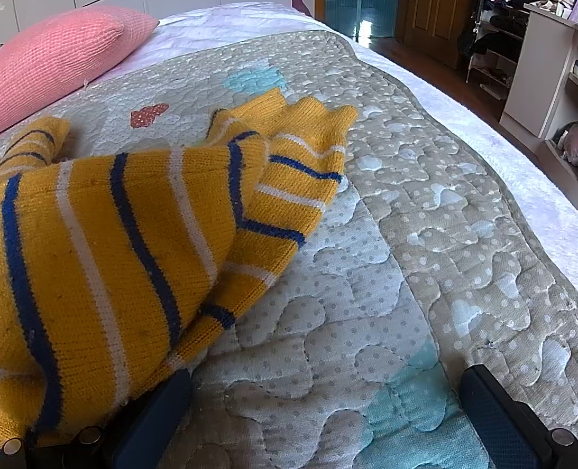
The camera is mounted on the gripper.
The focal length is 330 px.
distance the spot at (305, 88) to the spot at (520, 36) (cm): 176
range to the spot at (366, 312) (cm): 12
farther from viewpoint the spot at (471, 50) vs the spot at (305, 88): spot at (471, 50)
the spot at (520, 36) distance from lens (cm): 117
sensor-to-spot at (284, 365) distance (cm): 11
